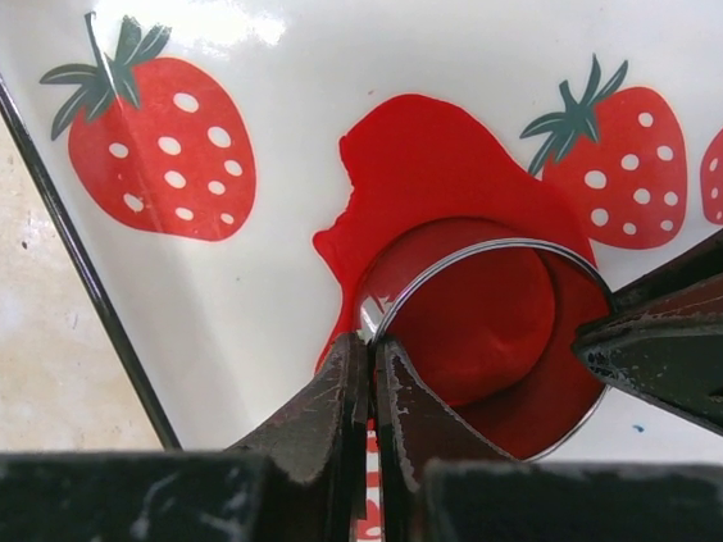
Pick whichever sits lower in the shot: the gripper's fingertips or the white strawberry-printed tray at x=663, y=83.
The gripper's fingertips

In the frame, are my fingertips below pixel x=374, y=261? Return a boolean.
True

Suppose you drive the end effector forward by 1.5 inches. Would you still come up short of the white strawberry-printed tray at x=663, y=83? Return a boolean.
True

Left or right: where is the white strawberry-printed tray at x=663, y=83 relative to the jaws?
Right

